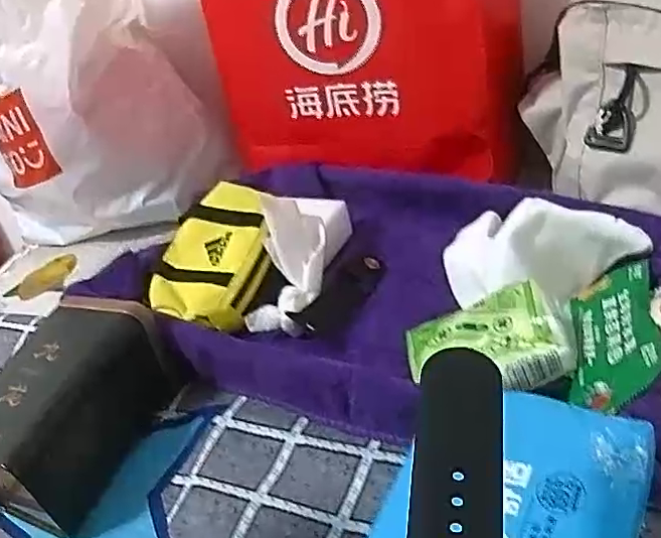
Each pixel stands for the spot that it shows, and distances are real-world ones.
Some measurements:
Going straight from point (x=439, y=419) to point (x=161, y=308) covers 11.0 in.
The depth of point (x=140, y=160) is 20.5 in.
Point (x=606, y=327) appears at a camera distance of 11.4 in.
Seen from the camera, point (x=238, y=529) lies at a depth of 10.5 in.
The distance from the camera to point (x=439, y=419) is 5.3 in.
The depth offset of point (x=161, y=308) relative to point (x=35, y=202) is -6.8 in.
